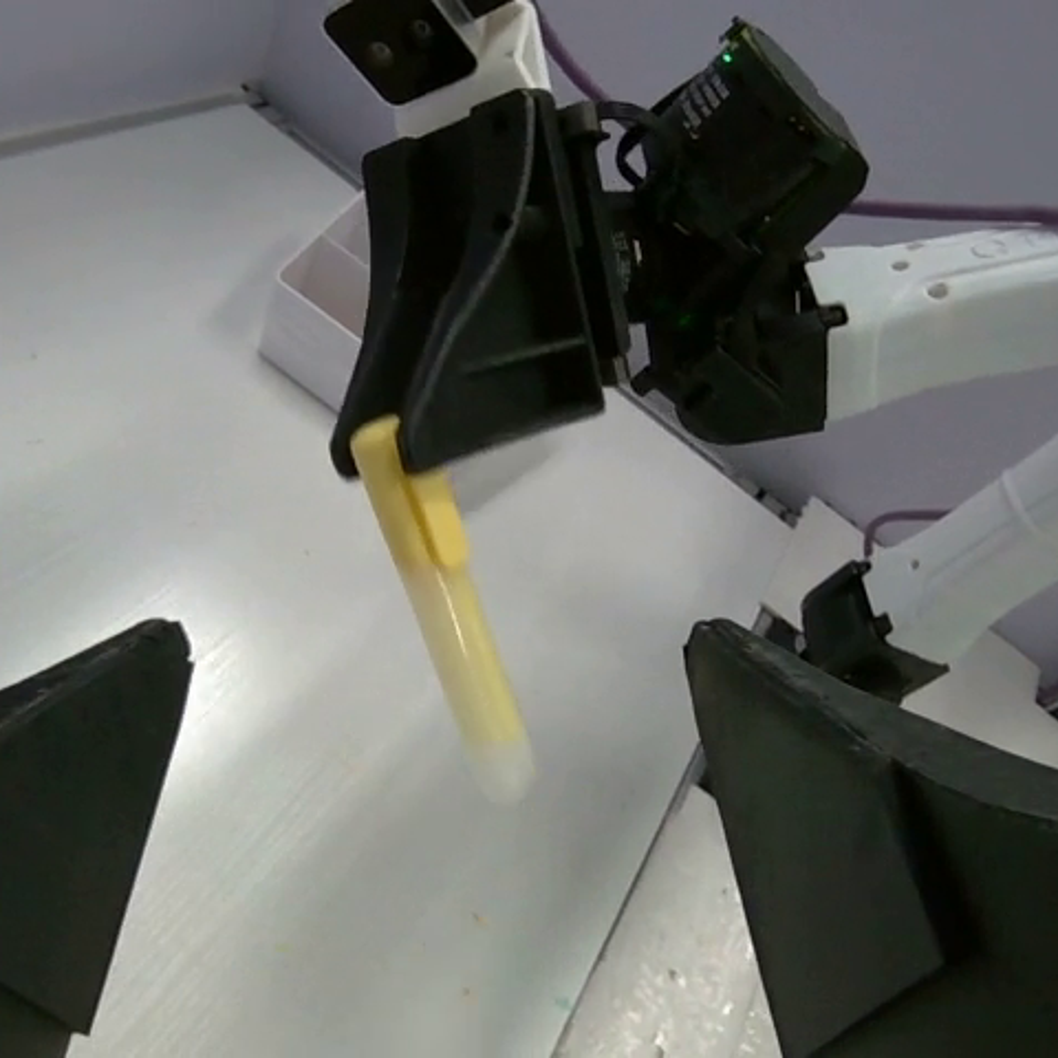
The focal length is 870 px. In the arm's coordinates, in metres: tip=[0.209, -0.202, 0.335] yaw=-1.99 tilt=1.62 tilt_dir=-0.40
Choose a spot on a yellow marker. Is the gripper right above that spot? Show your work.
Yellow marker: at (413, 505)
Spot straight below the gripper: (176, 1042)
Offset right in the picture ≈ 0.010 m
Offset up in the picture ≈ 0.081 m
Picture right, in the arm's axes = (cos(yaw), sin(yaw)) = (cos(-1.99), sin(-1.99)) = (-0.407, -0.913)
Picture up, in the arm's axes = (-sin(yaw), cos(yaw)) = (0.913, -0.407)
Move = offset right * picture right + offset up * picture up = 0.010 * (-0.407, -0.913) + 0.081 * (0.913, -0.407) = (0.070, -0.042) m
New position = tip + move = (0.209, -0.202) + (0.070, -0.042) = (0.279, -0.244) m
Distance to move = sqrt(0.070^2 + (-0.042)^2) = 0.082 m
Lined up (within 0.02 m)? 0.082 >= 0.02, so no
